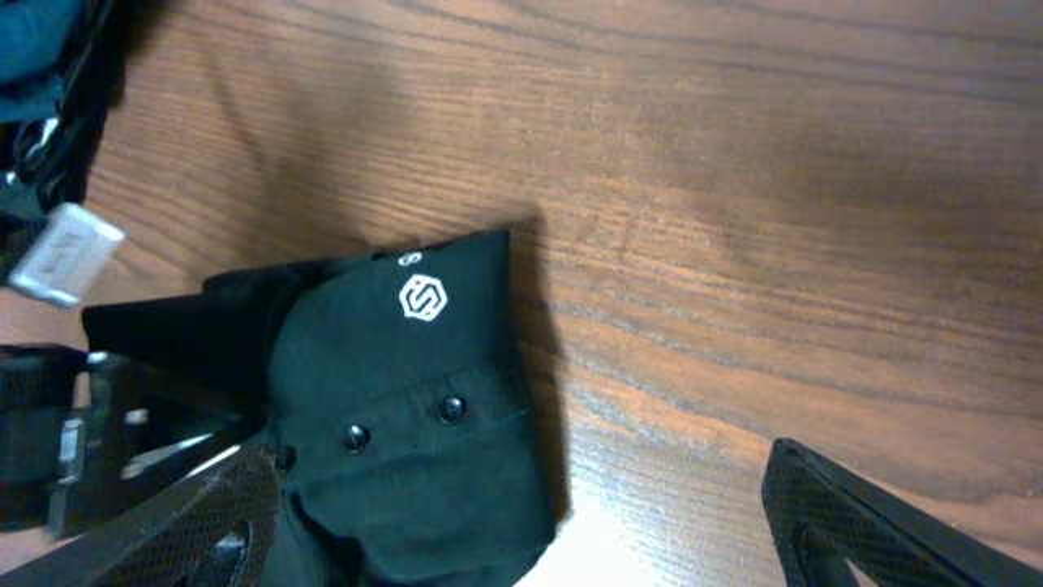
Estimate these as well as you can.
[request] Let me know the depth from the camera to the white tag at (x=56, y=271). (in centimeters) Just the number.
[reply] 22.4
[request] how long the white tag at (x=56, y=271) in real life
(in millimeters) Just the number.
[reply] 41
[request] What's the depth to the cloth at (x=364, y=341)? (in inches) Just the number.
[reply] 10.0
